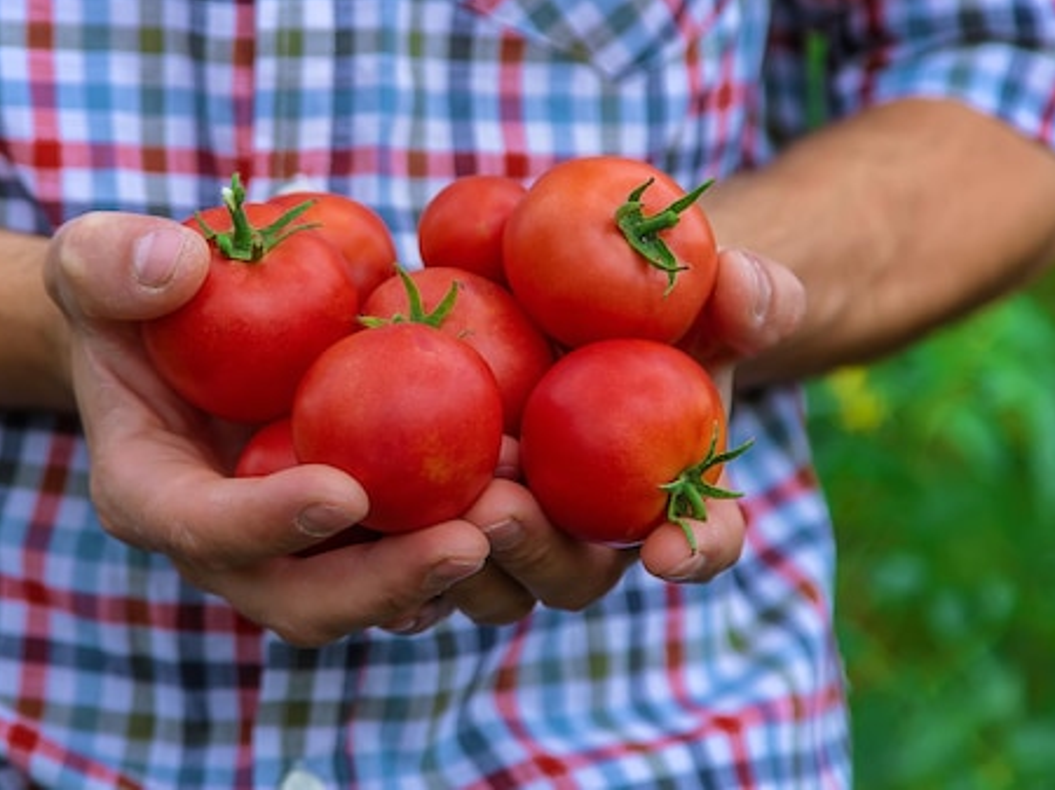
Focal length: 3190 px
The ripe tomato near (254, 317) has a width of 57 mm.
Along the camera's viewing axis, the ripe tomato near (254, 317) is 871 mm out.
